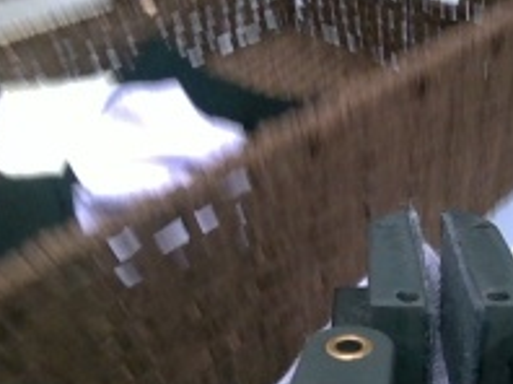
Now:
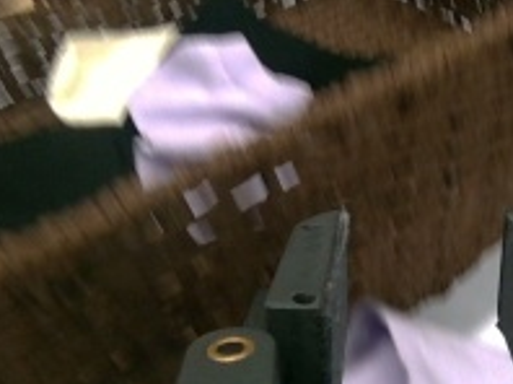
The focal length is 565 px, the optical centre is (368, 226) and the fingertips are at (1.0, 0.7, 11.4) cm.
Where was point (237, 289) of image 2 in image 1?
[166, 326]
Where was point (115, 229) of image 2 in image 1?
[42, 277]
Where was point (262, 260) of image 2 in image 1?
[191, 298]
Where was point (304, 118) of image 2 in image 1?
[234, 159]
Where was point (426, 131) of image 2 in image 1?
[339, 170]
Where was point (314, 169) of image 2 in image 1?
[234, 211]
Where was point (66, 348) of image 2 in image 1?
out of view
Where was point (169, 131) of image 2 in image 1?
[108, 177]
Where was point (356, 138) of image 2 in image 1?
[270, 182]
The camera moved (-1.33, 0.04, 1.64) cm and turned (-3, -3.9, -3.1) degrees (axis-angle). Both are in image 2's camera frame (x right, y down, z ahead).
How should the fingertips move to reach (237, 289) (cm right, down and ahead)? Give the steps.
In image 1: (166, 326)
Lens distortion: small
With the camera's turn undone = (166, 326) rotated by (3, 3.9, 3.1) degrees = (206, 284)
Disparity in x = 206 - 237 = -31 px
Pixels from centre = 206 - 368 = -162 px
Depth = (focal length * move right - pixels from centre * move ahead) / disparity = (565 * (-1.33) - (-162) * 1.64) / (-31) = (-751.45 - (-265.68)) / (-31) = -485.77 / (-31) = 15.7 cm
Right of the camera = (x - centre x) * depth / focal length = (237 - 368) * 15.7 / 565 = -3.6 cm
Down from the camera = (y - centre y) * depth / focal length = (289 - 226) * 15.7 / 565 = 1.8 cm
Offset = (right, down, depth) - fingertips = (-3.6, 1.8, 15.7) - (1.0, 0.7, 11.4) = (-4.6, 1.1, 4.3) cm
Between the fingers? no
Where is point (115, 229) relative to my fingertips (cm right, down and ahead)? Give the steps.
In image 1: (42, 277)
Lens distortion: small
With the camera's turn undone = (42, 277) rotated by (3, 3.9, 3.1) degrees = (91, 230)
Disparity in x = 91 - 115 = -24 px
Pixels from centre = 91 - 368 = -277 px
Depth = (focal length * move right - pixels from centre * move ahead) / disparity = (565 * (-1.33) - (-277) * 1.64) / (-24) = (-751.45 - (-454.28)) / (-24) = -297.17 / (-24) = 12.4 cm
Right of the camera = (x - centre x) * depth / focal length = (115 - 368) * 12.4 / 565 = -5.6 cm
Down from the camera = (y - centre y) * depth / focal length = (229 - 226) * 12.4 / 565 = 0.1 cm
Offset = (right, down, depth) - fingertips = (-5.6, 0.1, 12.4) - (1.0, 0.7, 11.4) = (-6.6, -0.6, 1.0) cm
Between the fingers? no
